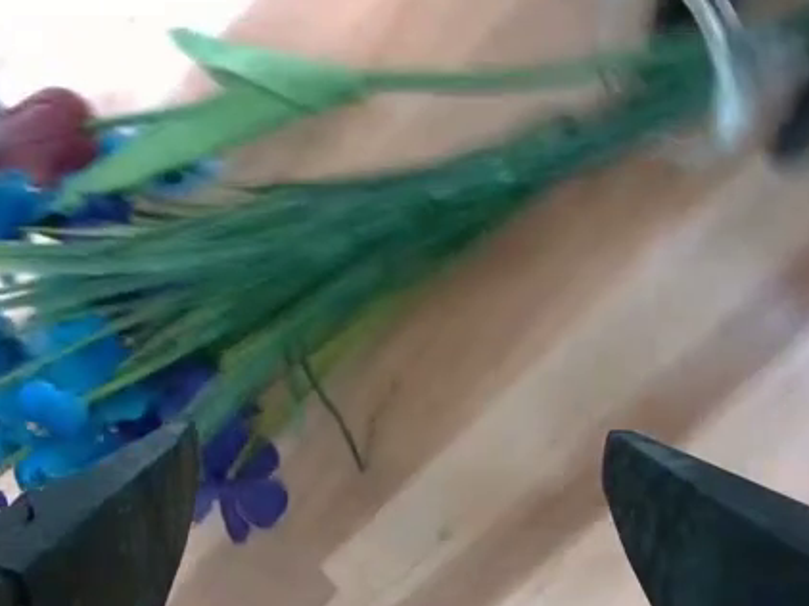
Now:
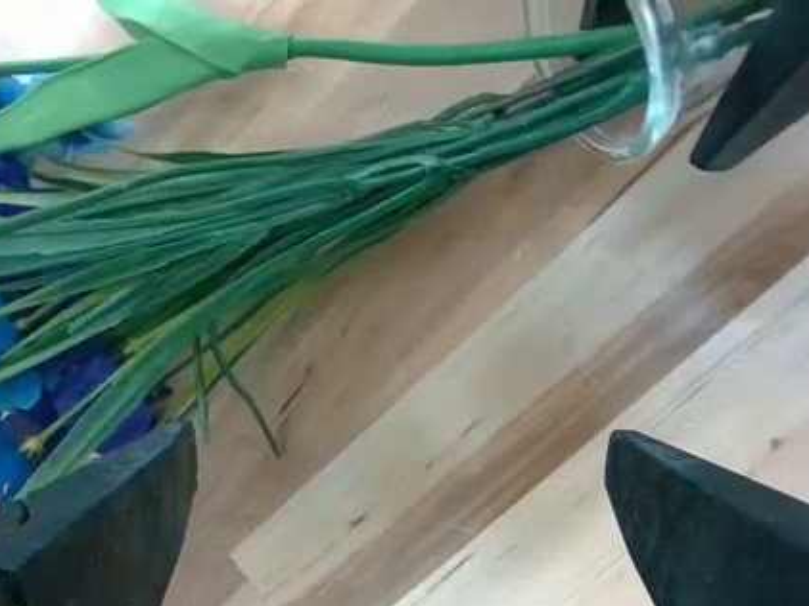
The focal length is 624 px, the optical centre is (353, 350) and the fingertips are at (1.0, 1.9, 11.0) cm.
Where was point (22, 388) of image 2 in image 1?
[130, 401]
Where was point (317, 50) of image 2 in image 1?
[393, 84]
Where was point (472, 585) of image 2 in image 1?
[560, 603]
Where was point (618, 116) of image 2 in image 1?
[693, 123]
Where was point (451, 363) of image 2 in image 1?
[531, 375]
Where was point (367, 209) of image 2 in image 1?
[446, 225]
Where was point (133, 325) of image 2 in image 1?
[229, 341]
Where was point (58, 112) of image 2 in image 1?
[158, 153]
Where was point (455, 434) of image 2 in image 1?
[537, 447]
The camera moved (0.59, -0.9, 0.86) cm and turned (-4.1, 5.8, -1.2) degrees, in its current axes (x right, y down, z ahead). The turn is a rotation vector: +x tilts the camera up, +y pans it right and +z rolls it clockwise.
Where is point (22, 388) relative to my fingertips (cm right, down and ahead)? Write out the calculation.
Match in image 1: (130, 401)
Lens distortion: small
With the camera's turn undone = (130, 401) rotated by (4.1, -5.8, 1.2) degrees = (56, 352)
Disparity in y = 352 - 388 = -36 px
Pixels from centre = 352 - 350 = 2 px
Depth = (focal length * move down - pixels from centre * move ahead) / disparity = (624 * (-0.9) - 2 * 0.86) / (-36) = (-561.6 - 1.72) / (-36) = -563.32 / (-36) = 15.6 cm
Right of the camera = (x - centre x) * depth / focal length = (22 - 353) * 15.6 / 624 = -8.3 cm
Down from the camera = (y - centre y) * depth / focal length = (388 - 350) * 15.6 / 624 = 0.9 cm
From the fingertips = (right, down, depth) - fingertips = (-8.3, 0.9, 15.6) - (1.0, 1.9, 11.0) = (-9.3, -1.0, 4.6) cm
Between the fingers? no
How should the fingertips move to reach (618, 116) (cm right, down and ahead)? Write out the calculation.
Match in image 1: (693, 123)
Lens distortion: small
With the camera's turn undone = (693, 123) rotated by (4.1, -5.8, 1.2) degrees = (628, 90)
Disparity in y = 90 - 116 = -26 px
Pixels from centre = 90 - 350 = -260 px
Depth = (focal length * move down - pixels from centre * move ahead) / disparity = (624 * (-0.9) - (-260) * 0.86) / (-26) = (-561.6 - (-223.6)) / (-26) = -338 / (-26) = 13.0 cm
Right of the camera = (x - centre x) * depth / focal length = (618 - 353) * 13.0 / 624 = 5.5 cm
Down from the camera = (y - centre y) * depth / focal length = (116 - 350) * 13.0 / 624 = -4.9 cm
From the fingertips = (right, down, depth) - fingertips = (5.5, -4.9, 13.0) - (1.0, 1.9, 11.0) = (4.5, -6.8, 2.0) cm
Between the fingers? no
